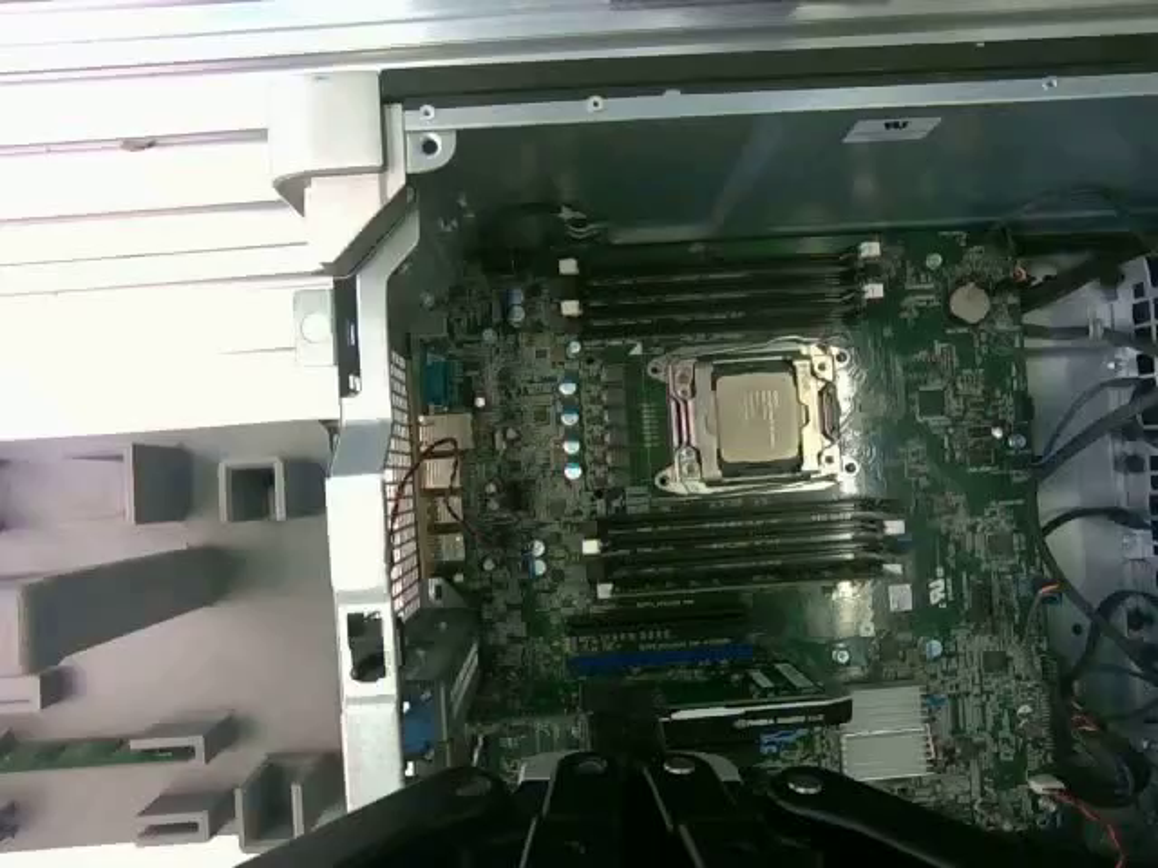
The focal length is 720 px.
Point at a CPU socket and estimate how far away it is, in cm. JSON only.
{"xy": [753, 411], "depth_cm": 35.2}
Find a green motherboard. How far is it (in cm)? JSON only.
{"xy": [878, 570], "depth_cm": 35.6}
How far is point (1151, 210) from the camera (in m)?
0.361
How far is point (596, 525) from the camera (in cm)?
35.1
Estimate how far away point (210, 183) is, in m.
0.376
